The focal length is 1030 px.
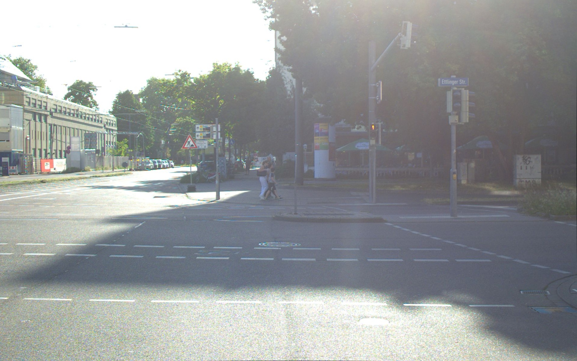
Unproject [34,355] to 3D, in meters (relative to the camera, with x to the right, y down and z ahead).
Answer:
(-2.02, 1.42, 8.26)

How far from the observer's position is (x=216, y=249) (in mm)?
18041

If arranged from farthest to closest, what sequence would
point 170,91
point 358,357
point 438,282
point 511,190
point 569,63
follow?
point 170,91 > point 511,190 > point 569,63 > point 438,282 > point 358,357

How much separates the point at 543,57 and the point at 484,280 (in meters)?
36.4

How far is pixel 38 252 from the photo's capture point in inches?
663

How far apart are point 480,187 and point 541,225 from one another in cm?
2414

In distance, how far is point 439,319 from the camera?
417 inches

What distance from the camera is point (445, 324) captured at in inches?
403

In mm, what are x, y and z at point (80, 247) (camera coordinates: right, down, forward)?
(-3557, 1204, 17778)

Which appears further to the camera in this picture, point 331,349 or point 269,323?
point 269,323

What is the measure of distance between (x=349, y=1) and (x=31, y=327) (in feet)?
130

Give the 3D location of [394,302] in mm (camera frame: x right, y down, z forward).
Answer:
(1239, 1429, 11835)

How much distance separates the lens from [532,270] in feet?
49.9

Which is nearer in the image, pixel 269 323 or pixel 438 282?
pixel 269 323

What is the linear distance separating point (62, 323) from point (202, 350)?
1.88m

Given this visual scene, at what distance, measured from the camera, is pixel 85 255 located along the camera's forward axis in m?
16.4

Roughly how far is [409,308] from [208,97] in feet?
217

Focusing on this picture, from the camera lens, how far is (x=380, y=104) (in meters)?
40.6

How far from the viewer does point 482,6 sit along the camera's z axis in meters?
44.4

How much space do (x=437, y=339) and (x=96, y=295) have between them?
14.4ft

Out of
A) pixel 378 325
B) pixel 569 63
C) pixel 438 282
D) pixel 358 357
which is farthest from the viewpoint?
pixel 569 63

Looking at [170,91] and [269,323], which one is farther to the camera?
[170,91]

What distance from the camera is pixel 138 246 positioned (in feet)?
60.3
